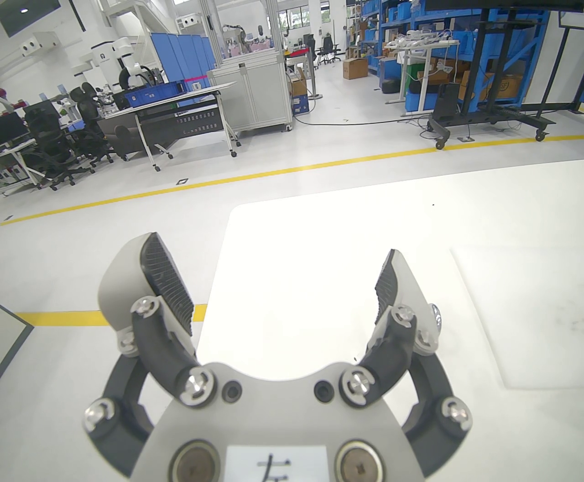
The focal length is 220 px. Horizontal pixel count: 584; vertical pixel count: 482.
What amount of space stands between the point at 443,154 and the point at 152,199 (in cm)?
271.5

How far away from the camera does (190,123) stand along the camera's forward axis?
97.69 inches

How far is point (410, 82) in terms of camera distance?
2355 mm

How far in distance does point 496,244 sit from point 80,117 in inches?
191.88

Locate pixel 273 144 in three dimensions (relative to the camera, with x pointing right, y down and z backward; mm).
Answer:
(-128, -1140, -2560)

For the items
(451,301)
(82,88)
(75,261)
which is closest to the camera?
(451,301)

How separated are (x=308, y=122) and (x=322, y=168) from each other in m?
1.286

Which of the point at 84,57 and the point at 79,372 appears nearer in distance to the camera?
the point at 79,372

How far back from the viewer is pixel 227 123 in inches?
107.26

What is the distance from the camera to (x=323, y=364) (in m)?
0.257

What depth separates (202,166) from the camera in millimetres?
2475

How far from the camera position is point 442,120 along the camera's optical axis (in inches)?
74.08

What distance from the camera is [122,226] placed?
1.889 meters

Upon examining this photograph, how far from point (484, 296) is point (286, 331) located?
0.267 m

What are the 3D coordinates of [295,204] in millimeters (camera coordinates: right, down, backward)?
(25, -82, -479)

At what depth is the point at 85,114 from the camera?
286.4 centimetres

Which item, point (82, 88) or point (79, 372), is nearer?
point (79, 372)

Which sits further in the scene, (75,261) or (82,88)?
(82,88)

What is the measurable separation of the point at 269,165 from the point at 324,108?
1743 mm

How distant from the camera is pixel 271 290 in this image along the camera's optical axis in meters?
0.341

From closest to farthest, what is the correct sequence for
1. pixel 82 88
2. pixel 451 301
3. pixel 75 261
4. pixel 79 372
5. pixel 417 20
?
1. pixel 451 301
2. pixel 79 372
3. pixel 75 261
4. pixel 417 20
5. pixel 82 88

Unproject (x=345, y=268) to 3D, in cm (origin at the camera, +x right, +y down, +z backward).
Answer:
(9.6, 4.3, -34.5)

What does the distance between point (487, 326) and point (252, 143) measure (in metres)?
2.869
